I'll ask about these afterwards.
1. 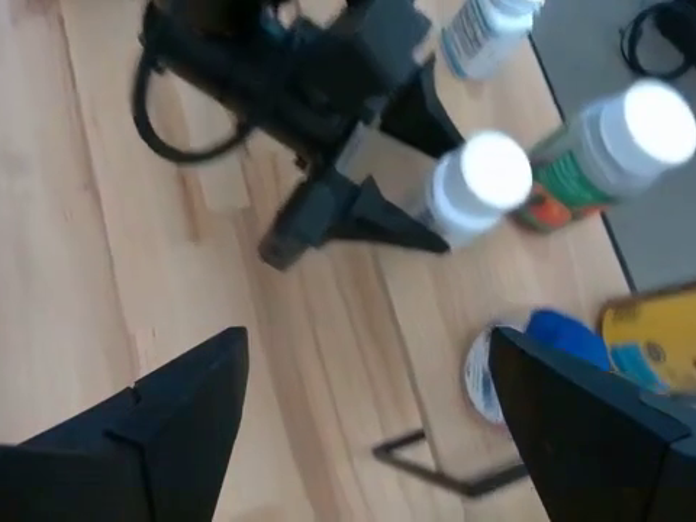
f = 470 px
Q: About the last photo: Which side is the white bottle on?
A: right
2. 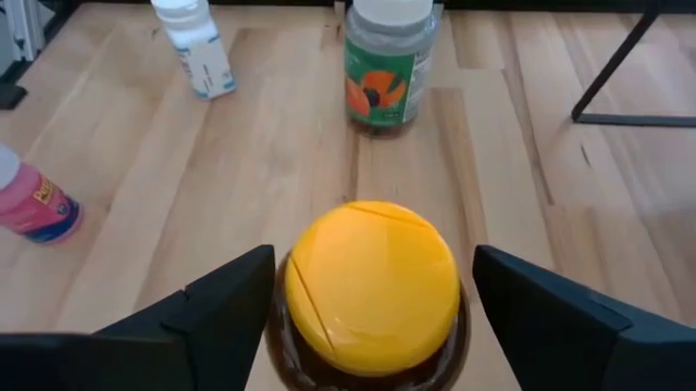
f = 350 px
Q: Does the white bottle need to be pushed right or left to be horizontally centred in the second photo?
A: right
